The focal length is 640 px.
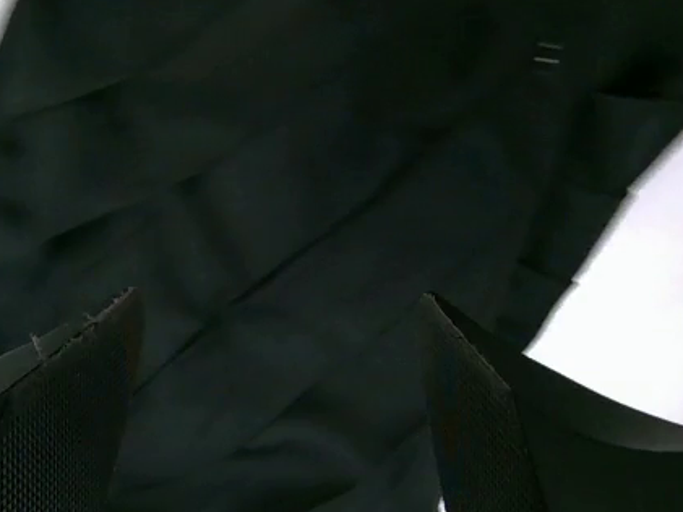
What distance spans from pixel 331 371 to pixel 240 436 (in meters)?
0.05

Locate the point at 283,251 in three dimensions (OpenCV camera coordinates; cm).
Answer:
(-2.4, -0.2, 26.2)

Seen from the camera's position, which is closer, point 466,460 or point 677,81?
point 466,460

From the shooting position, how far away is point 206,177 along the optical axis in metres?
0.25

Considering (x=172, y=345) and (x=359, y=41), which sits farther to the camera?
(x=172, y=345)

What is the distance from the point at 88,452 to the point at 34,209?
16.8 centimetres

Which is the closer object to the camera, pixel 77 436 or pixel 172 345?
pixel 77 436

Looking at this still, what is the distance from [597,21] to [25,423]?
0.770 ft

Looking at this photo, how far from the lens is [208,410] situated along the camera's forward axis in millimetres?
289

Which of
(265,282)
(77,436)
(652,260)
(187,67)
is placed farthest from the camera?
(652,260)

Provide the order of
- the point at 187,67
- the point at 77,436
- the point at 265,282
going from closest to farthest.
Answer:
the point at 77,436 < the point at 187,67 < the point at 265,282

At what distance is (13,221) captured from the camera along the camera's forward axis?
10.11 inches

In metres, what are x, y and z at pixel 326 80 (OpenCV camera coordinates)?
(-0.006, -0.066, 0.237)

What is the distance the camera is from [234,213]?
25.4 cm

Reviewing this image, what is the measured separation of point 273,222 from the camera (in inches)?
10.09

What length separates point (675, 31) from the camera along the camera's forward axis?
256 mm

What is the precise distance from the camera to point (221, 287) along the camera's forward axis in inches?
10.48

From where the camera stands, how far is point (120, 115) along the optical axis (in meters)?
0.24

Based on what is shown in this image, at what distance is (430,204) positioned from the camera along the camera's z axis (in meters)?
0.26

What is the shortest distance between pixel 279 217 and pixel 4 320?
13.1cm

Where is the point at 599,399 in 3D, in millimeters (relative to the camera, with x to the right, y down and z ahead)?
(36, 20, 91)

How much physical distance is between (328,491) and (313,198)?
0.488ft

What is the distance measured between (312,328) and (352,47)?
0.387 feet
